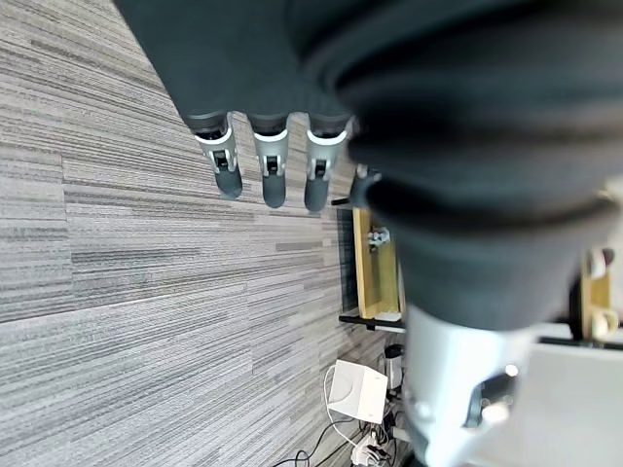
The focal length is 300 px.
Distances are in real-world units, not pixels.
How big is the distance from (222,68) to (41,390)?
71.0cm

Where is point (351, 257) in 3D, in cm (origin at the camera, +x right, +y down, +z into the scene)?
(16.7, 1.8, 149.1)

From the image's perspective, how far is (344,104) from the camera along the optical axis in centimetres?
6.2

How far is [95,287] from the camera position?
23.75 inches

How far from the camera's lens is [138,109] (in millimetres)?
673

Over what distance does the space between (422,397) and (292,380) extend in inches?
44.32

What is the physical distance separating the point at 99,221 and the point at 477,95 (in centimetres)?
73.2

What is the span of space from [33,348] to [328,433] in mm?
1094

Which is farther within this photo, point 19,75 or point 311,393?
point 311,393

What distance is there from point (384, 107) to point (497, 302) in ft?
0.123

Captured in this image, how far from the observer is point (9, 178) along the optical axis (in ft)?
1.633

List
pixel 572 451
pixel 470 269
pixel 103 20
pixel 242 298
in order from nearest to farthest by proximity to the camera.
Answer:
pixel 470 269 < pixel 103 20 < pixel 242 298 < pixel 572 451

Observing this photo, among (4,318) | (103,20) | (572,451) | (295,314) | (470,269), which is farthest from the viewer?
(572,451)

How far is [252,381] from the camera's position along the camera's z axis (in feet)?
3.084

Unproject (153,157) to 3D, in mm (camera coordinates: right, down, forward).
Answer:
(-380, -224, 700)

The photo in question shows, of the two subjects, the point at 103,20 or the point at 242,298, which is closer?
the point at 103,20

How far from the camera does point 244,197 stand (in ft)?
3.045

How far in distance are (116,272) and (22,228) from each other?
170 mm

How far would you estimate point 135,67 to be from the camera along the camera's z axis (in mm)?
668

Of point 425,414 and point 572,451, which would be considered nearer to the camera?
point 425,414

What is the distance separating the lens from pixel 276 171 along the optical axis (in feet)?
0.528

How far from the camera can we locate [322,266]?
127.9 centimetres

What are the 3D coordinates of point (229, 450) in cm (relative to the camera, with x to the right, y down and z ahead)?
(-25.2, 56.0, 86.6)
